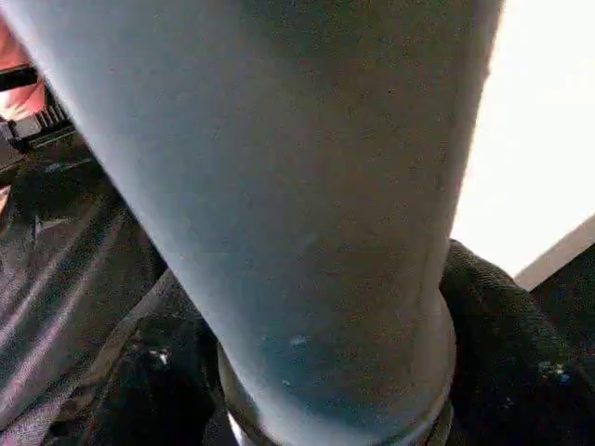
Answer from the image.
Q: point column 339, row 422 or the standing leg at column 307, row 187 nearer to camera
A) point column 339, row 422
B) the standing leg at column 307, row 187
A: B) the standing leg at column 307, row 187
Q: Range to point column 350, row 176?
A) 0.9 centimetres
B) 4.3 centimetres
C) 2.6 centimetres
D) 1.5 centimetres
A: B) 4.3 centimetres
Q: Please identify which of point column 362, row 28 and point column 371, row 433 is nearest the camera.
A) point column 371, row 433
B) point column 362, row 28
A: B) point column 362, row 28
